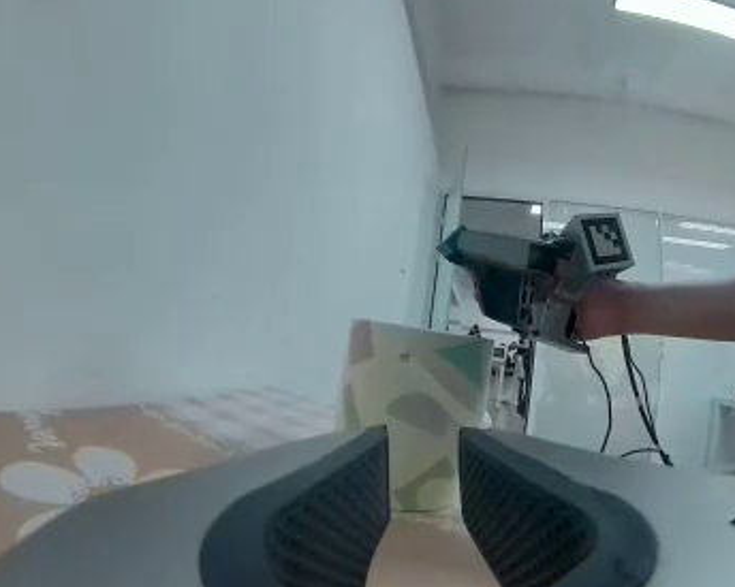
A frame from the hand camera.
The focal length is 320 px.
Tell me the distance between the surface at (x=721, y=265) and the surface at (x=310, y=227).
3.73 m

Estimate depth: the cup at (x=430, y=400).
0.30 m

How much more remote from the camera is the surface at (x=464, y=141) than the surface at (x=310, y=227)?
2.00 m

